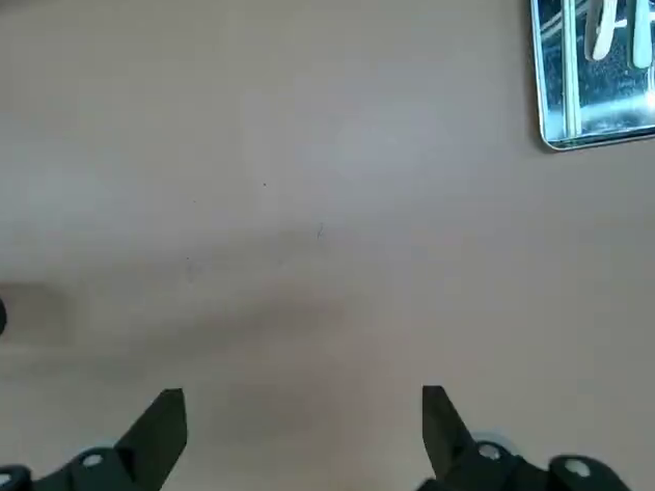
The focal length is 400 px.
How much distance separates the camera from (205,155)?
0.55 m

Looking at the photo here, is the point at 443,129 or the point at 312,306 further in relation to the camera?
the point at 312,306

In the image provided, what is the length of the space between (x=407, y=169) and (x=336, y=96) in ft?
0.45

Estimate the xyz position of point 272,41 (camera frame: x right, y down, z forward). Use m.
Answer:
(-0.072, -0.267, 0.525)

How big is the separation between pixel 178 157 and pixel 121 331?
26.6 centimetres

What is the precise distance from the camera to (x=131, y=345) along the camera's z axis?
0.58 metres

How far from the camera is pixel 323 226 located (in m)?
0.56

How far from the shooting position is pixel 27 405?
1.968ft

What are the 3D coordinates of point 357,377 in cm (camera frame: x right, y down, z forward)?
(4.4, 19.3, 58.5)

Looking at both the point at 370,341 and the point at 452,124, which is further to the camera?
the point at 370,341

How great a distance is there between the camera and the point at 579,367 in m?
0.58

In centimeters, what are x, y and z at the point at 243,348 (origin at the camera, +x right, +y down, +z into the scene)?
(-12.2, 14.9, 58.2)

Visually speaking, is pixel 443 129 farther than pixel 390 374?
No

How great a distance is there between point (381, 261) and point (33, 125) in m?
0.51

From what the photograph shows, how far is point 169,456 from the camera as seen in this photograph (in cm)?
13.6

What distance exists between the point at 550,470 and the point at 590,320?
0.58 m

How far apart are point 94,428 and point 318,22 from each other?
0.67m

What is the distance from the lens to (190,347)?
58.3cm

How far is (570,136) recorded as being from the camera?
0.53 metres

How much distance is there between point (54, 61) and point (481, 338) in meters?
0.70

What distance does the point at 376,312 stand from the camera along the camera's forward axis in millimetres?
571
